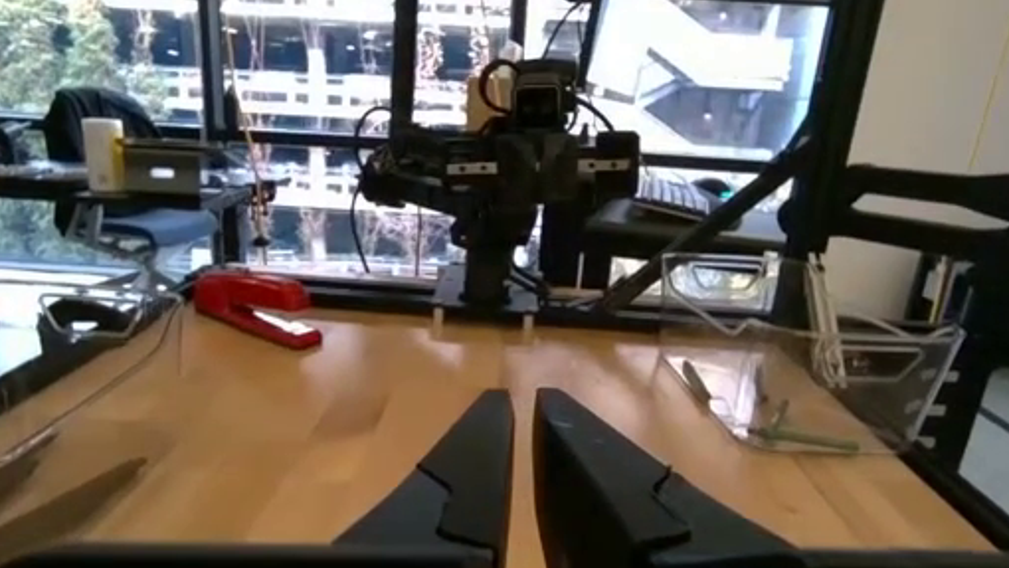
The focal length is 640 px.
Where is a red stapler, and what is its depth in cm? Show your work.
Pixel: (230, 291)
Opposite edges: (251, 333), (270, 276)
Apparent size = sqrt((270 - 251)^2 + (333 - 276)^2) = 60 px
True size ≈ 6.7 cm
Distance from the camera = focal length * true size / apparent size = 640 * 6.7 / 60 = 71.5 cm
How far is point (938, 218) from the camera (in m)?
0.718
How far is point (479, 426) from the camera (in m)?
0.087
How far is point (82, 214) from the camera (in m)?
2.830
